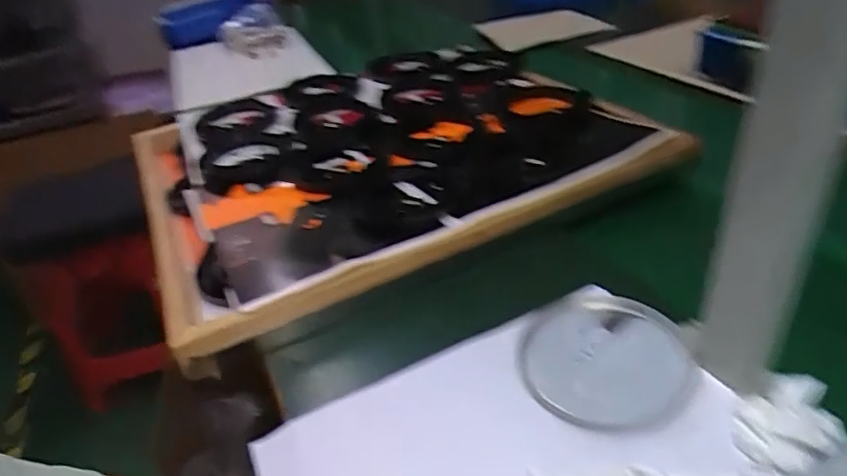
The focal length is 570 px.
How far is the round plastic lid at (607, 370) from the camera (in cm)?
46.1
